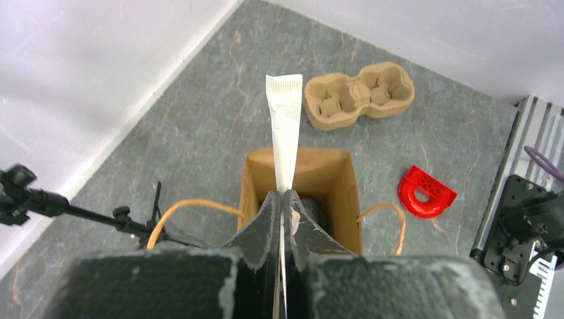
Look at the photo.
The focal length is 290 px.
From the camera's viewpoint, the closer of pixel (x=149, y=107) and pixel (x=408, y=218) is pixel (x=408, y=218).
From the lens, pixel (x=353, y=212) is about 29.3 cm away.
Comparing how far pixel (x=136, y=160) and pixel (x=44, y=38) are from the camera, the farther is pixel (x=136, y=160).
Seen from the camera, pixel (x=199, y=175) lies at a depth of 57.2 cm.
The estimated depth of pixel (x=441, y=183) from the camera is 53.9 cm.
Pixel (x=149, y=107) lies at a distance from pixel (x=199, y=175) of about 20.3 cm.
